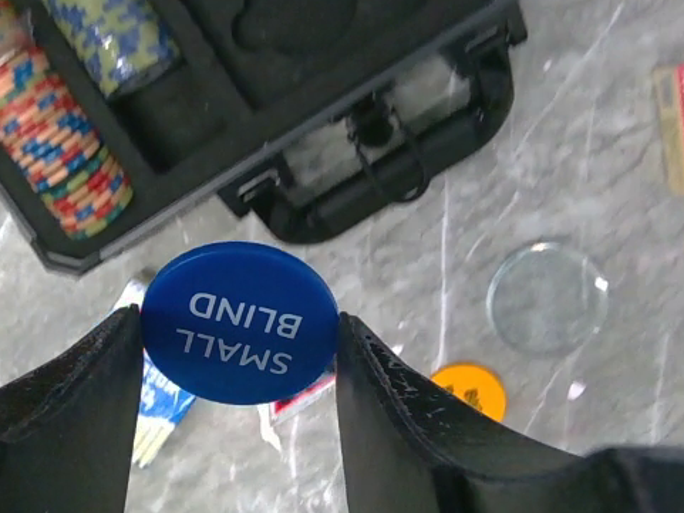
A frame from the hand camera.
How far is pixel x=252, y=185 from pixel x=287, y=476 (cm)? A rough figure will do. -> I get 18 cm.
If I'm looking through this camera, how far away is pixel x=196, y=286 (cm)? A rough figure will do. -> Around 14 cm.
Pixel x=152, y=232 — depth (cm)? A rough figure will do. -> Estimated at 33 cm.
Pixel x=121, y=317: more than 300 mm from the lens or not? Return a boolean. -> false
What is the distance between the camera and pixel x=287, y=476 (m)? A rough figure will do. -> Pixel x=287, y=476 sits about 0.37 m away.
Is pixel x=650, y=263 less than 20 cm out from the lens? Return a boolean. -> false
